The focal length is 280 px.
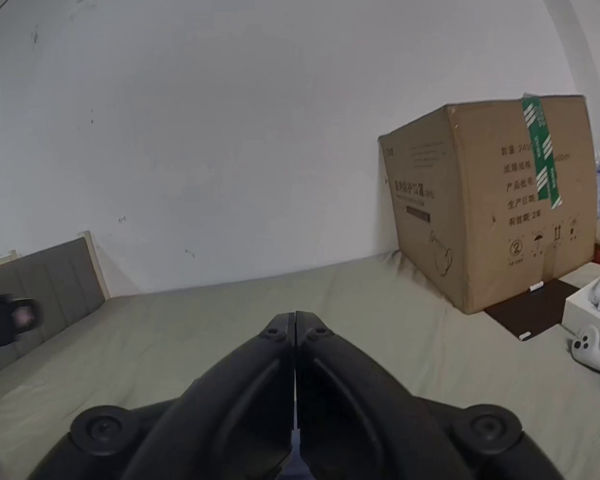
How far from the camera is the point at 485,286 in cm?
56.8

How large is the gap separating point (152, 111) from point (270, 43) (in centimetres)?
62.4

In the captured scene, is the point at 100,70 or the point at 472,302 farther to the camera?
the point at 100,70

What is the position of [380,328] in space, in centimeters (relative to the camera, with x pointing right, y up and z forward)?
(19.7, -22.2, 64.2)

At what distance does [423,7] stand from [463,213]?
3.630 feet

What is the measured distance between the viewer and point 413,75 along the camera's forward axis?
98.6 centimetres

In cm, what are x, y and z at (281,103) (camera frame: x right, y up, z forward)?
(-7.7, 56.7, 104.4)

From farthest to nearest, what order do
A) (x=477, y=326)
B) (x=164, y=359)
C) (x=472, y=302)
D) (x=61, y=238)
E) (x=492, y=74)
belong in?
(x=61, y=238)
(x=492, y=74)
(x=164, y=359)
(x=472, y=302)
(x=477, y=326)

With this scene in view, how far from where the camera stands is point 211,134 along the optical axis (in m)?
1.08

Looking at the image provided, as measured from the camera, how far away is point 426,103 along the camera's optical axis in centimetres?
101.5

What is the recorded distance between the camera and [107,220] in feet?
3.88

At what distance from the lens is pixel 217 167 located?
111.4cm

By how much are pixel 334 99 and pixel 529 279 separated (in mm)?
961

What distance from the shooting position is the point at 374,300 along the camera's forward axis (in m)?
0.79

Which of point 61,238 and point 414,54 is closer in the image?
point 414,54

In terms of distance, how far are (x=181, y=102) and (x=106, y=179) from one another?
1.817 feet

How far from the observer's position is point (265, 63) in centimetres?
100.1

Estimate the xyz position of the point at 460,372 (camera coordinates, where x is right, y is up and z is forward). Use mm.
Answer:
(294, -255, 424)

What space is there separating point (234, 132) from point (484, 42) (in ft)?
4.29

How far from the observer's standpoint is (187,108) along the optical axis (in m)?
1.05

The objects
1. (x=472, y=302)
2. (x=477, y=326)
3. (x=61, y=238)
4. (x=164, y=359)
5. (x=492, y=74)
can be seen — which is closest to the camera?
(x=477, y=326)

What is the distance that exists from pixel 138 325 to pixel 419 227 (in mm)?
1052
